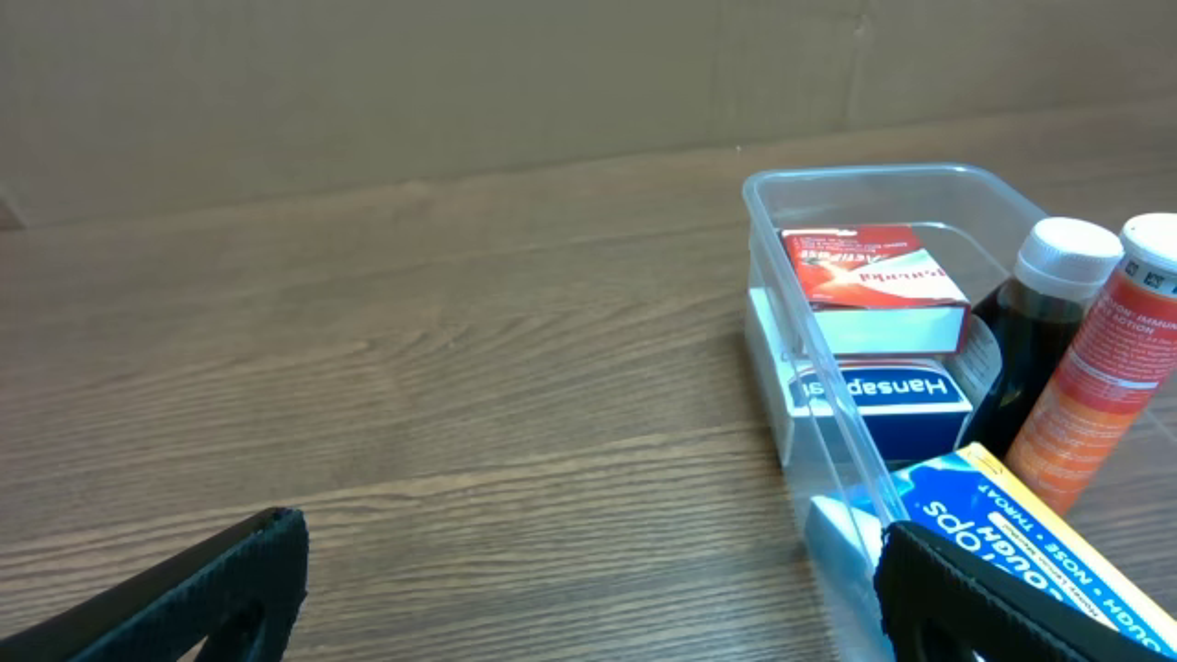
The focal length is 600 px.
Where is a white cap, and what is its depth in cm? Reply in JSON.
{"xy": [1069, 256], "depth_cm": 22.3}
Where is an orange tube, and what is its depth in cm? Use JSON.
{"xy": [1117, 365], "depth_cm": 20.1}
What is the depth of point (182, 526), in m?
0.285
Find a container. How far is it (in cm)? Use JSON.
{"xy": [970, 217], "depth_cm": 31.9}
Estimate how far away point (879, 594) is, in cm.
9.6
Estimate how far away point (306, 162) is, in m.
0.558
